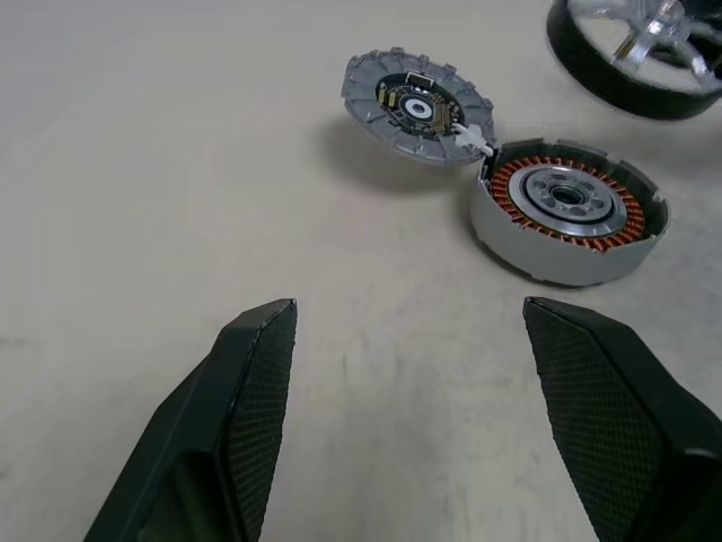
the spot at (574, 381) depth: 80 mm
sensor-to-spot at (683, 315) distance: 189 mm
estimated depth of the spot at (498, 220): 198 mm
distance camera to the spot at (412, 204): 225 mm
depth reading for the spot at (396, 262): 199 mm
the spot at (437, 112) z-depth: 232 mm
the spot at (349, 96) z-depth: 223 mm
